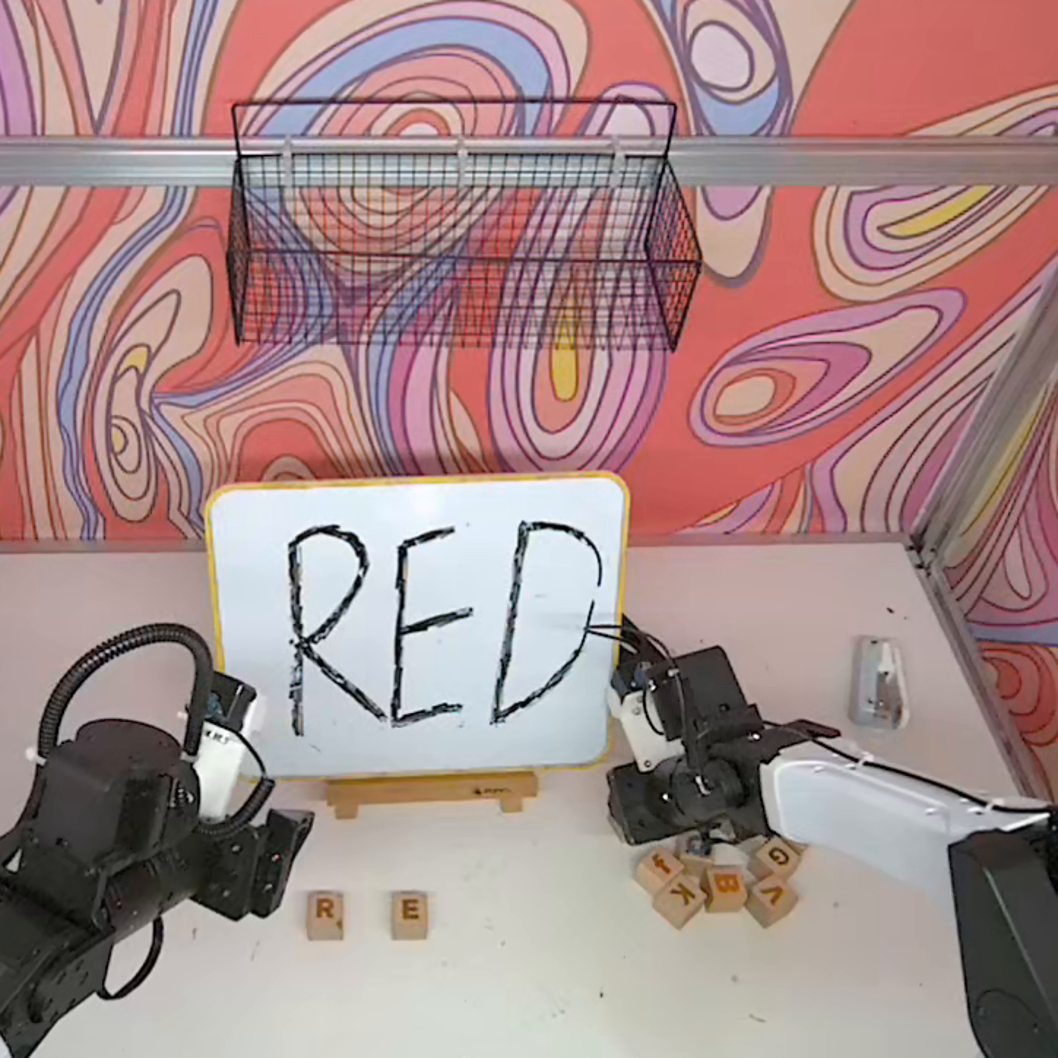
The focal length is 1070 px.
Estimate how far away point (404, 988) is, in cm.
91.1
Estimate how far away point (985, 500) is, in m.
1.173
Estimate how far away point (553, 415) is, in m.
1.141
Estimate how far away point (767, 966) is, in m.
0.925
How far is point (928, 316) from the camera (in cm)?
105.2
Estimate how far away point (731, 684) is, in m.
0.784
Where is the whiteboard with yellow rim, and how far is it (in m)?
(379, 624), 0.914 m
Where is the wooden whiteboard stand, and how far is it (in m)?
(345, 795), 0.967 m
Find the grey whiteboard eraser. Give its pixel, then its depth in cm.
(880, 670), 108.4 cm
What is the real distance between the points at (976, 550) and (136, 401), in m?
0.935
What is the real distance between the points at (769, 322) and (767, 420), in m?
0.124
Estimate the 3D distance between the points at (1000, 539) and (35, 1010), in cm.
108.7
